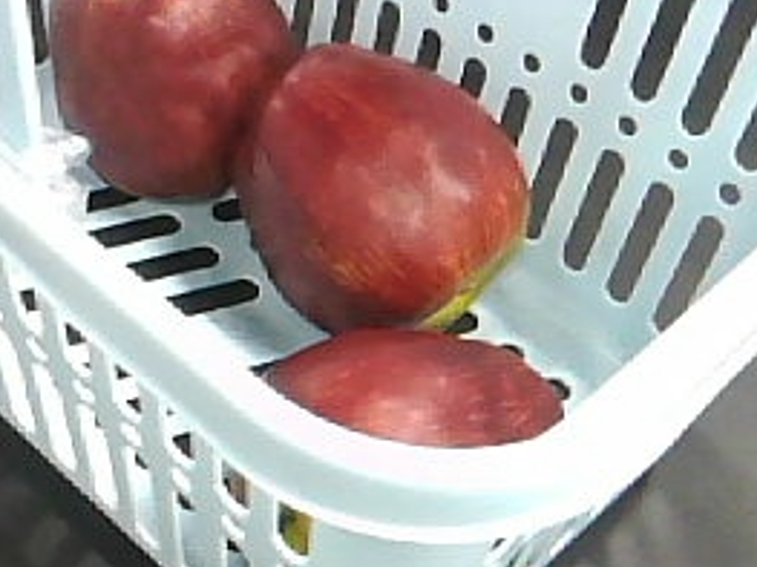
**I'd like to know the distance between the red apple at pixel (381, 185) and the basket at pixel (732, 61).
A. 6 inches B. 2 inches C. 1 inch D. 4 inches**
D. 4 inches

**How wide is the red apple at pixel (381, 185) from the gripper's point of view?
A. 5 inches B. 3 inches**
B. 3 inches

